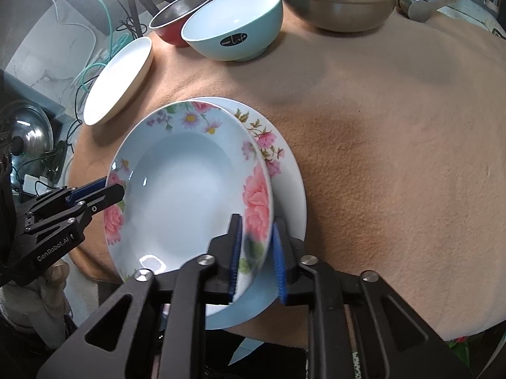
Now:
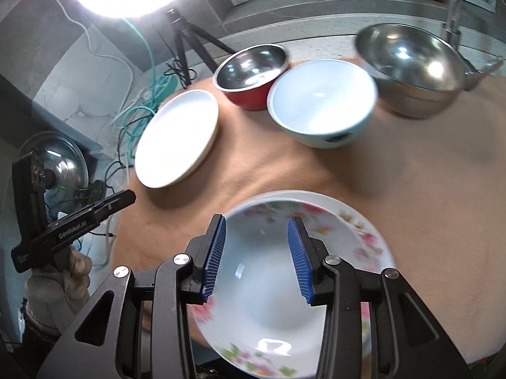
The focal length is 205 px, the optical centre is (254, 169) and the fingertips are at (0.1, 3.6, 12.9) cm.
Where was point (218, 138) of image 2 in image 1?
[150, 74]
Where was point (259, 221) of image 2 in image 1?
[160, 131]
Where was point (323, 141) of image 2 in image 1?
[222, 47]
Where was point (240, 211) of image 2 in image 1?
[143, 122]
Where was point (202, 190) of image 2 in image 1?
[133, 120]
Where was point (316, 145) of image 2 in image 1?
[223, 57]
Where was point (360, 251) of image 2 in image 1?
[247, 145]
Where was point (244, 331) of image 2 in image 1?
[147, 251]
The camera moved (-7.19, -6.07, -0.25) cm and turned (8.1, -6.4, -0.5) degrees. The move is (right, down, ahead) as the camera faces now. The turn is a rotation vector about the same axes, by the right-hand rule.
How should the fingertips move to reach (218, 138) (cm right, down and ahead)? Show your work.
Match in image 1: (150, 74)
Lens distortion: too large to triangulate
Depth by eye ≈ 29.3 cm
Right of the camera = (x − centre x) × depth ÷ focal length = (218 − 254) × 29.3 ÷ 205 = -5.1 cm
Down from the camera = (y − centre y) × depth ÷ focal length = (138 − 169) × 29.3 ÷ 205 = -4.4 cm
From the fingertips = (right, down, depth) − fingertips = (-5.1, -4.4, 29.3) − (0.1, 3.6, 12.9) = (-5.2, -8.0, 16.4) cm
Is that point where the fingertips would close? no
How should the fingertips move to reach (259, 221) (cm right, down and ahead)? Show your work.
Match in image 1: (160, 131)
Lens distortion: too large to triangulate
Depth by eye ≈ 19.0 cm
Right of the camera ≈ 0.5 cm
Down from the camera ≈ 5.0 cm
From the fingertips = (right, down, depth) − fingertips = (0.5, 5.0, 19.0) − (0.1, 3.6, 12.9) = (0.4, 1.4, 6.1) cm
Is that point where the fingertips would close? no
